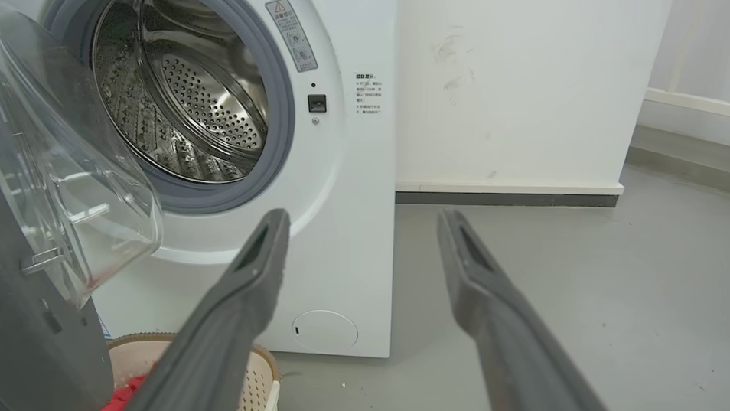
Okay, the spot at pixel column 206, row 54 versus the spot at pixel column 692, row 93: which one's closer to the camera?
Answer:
The spot at pixel column 206, row 54
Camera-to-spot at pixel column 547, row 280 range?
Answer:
Approximately 89.7 cm
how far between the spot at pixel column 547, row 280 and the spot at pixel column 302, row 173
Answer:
Approximately 67.3 cm
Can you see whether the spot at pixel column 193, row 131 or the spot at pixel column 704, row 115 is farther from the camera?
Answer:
The spot at pixel column 704, row 115
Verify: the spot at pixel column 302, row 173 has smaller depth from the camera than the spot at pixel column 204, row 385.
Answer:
Nope
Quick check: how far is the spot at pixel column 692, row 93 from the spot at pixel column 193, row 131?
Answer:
Approximately 175.3 cm
